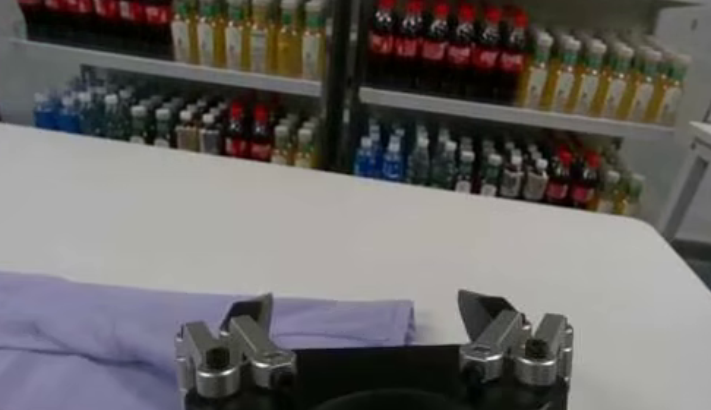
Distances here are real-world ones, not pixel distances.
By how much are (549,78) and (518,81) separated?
81mm

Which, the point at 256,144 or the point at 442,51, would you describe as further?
the point at 256,144

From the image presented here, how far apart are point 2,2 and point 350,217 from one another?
140.3 cm

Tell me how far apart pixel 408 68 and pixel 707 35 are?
2.587 feet

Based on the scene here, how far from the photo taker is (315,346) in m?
0.34

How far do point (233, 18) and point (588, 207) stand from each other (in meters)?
1.16

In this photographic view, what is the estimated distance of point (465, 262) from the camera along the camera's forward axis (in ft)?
1.51

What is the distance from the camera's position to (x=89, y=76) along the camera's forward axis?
167.5 cm

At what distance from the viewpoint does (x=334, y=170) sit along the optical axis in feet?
4.53

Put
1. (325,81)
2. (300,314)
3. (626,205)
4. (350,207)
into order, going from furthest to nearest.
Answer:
(626,205) > (325,81) > (350,207) > (300,314)

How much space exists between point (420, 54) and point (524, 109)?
32.2 cm

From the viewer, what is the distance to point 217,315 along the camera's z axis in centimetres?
35.7

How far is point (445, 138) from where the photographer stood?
57.58 inches

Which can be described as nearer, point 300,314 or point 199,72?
point 300,314

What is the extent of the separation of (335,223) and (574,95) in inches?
42.87

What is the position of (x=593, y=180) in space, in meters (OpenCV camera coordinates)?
(0.705, -0.071, 1.401)

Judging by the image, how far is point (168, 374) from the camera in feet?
1.00

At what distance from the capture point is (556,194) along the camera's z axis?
4.663 feet

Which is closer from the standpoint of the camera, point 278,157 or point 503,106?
point 503,106

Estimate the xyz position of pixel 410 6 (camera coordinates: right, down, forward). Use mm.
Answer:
(147, -524, 1305)

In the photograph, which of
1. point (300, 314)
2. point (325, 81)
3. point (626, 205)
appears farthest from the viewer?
point (626, 205)

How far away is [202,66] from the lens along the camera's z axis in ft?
4.46

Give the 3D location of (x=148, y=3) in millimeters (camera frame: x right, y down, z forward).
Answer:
(-554, -537, 1344)
